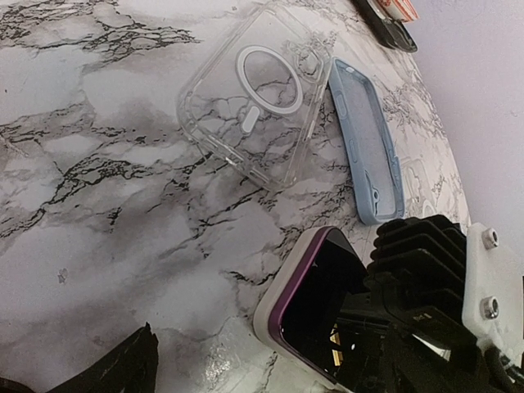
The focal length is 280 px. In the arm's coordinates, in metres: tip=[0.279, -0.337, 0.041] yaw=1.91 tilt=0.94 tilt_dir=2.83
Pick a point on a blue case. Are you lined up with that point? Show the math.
Blue case: pixel (370, 149)
Spot straight below the gripper: (224, 332)
Error right in the picture ≈ 0.139 m
Error up in the picture ≈ 0.132 m
Picture right, in the arm's axes = (cos(yaw), sin(yaw)) = (cos(1.91), sin(1.91)) = (-0.333, 0.943)
Picture up, in the arm's axes = (-sin(yaw), cos(yaw)) = (-0.943, -0.333)
Move = error right × picture right + error up × picture up = 0.139 × (-0.333, 0.943) + 0.132 × (-0.943, -0.333) = (-0.171, 0.087) m
Goal = tip + move = (0.279, -0.337) + (-0.171, 0.087) = (0.108, -0.250) m
Length of the move = √((-0.171)² + 0.087²) = 0.192 m
Lined up (within 0.02 m)? 0.192 ≥ 0.02, so no
